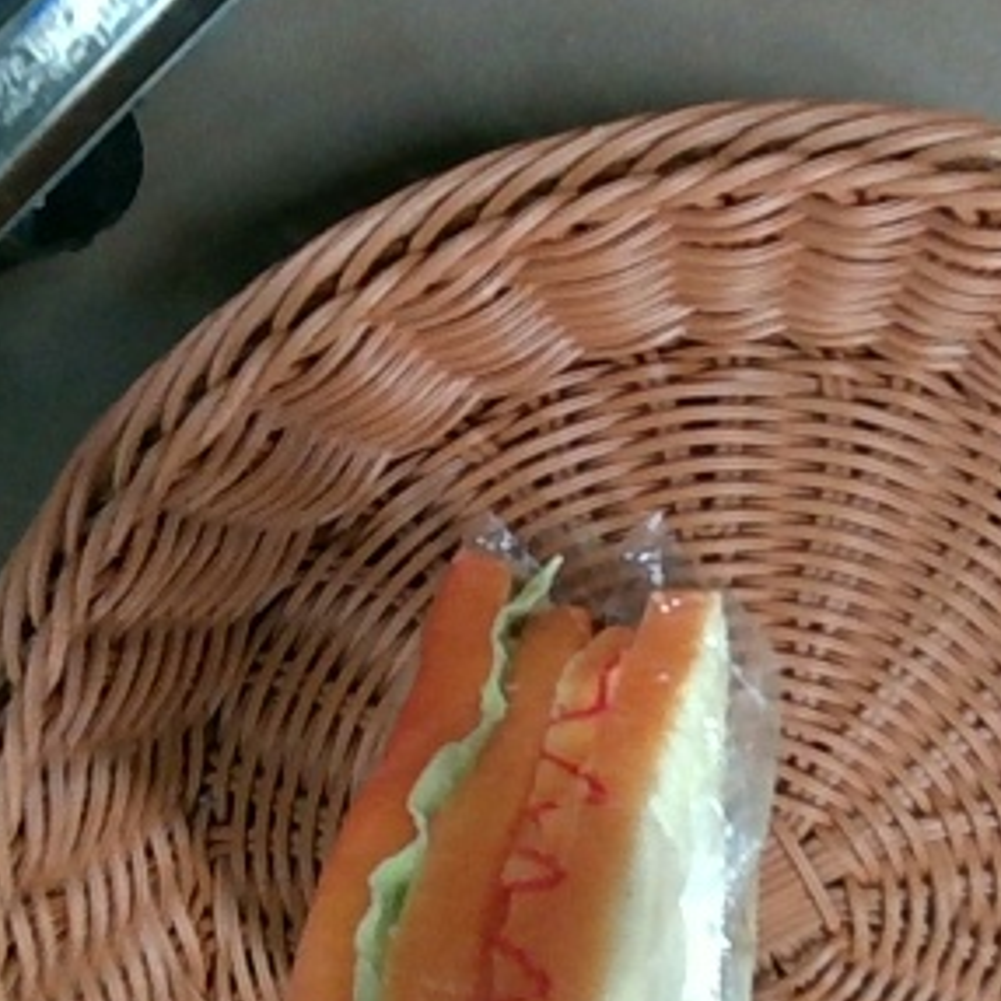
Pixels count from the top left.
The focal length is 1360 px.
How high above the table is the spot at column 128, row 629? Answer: 40mm
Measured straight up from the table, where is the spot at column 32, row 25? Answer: 81mm
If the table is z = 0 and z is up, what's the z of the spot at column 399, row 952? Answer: 105mm
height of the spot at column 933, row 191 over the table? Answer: 56mm
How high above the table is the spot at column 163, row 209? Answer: 0mm
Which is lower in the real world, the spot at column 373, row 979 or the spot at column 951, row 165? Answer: the spot at column 951, row 165
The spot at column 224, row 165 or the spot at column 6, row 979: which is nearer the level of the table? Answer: the spot at column 224, row 165
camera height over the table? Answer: 274mm
